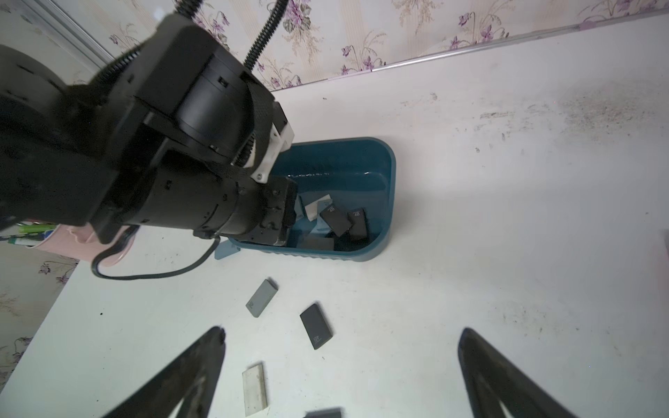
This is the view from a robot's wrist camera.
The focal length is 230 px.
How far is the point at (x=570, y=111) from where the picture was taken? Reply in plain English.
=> The camera is 12.9 inches from the point at (x=570, y=111).
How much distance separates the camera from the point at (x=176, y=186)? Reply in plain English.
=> Maybe 6.2 inches.
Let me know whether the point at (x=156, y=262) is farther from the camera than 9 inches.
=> Yep
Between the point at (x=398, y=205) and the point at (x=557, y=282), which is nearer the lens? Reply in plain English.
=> The nearer one is the point at (x=557, y=282).
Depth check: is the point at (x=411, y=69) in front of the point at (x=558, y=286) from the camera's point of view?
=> Nope
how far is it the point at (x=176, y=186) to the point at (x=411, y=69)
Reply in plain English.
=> Looks like 18.5 inches.
